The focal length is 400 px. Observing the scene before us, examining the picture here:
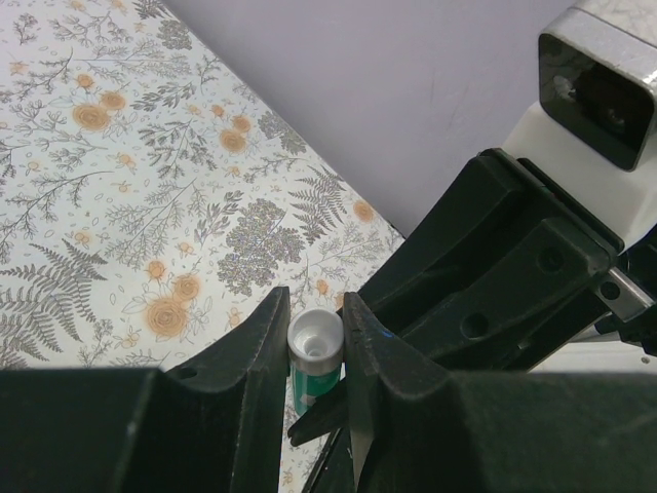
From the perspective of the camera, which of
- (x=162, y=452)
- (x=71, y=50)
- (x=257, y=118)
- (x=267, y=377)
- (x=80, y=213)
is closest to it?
(x=162, y=452)

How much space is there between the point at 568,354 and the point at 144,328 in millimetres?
446

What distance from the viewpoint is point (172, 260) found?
0.467 metres

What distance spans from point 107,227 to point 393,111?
0.424 m

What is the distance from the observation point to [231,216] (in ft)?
1.751

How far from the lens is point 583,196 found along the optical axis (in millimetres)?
141

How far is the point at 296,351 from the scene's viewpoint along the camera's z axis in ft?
0.411

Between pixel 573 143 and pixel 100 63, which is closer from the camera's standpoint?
pixel 573 143

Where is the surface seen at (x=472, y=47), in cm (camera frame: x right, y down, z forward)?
(19.3, -25.7, 50.6)

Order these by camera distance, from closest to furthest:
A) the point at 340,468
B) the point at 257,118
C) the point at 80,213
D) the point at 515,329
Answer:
the point at 515,329, the point at 80,213, the point at 340,468, the point at 257,118

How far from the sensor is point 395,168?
2.176 feet

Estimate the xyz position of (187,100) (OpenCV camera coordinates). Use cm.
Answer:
(-19.1, -21.6, 57.6)

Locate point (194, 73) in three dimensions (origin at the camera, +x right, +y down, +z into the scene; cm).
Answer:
(-19.0, -26.7, 60.5)

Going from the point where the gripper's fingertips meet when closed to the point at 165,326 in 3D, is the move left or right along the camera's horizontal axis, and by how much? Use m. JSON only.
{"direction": "left", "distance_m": 0.165}

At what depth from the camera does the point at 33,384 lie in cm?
3.2

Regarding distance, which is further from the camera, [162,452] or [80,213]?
[80,213]

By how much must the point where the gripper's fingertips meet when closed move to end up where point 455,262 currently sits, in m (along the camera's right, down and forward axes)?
(0.054, -0.013, 0.009)

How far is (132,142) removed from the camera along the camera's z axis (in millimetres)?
502

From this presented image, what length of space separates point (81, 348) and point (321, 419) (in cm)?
32.6

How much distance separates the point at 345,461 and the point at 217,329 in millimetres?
220

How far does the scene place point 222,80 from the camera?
629 millimetres

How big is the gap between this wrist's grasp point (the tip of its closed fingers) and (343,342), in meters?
0.024

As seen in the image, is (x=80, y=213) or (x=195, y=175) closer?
(x=80, y=213)

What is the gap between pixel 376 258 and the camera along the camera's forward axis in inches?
25.44

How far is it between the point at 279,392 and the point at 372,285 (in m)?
0.067

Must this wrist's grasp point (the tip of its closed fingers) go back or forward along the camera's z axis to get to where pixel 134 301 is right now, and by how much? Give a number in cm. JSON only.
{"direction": "forward", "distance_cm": 27.6}

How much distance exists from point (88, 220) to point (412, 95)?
45.2 centimetres
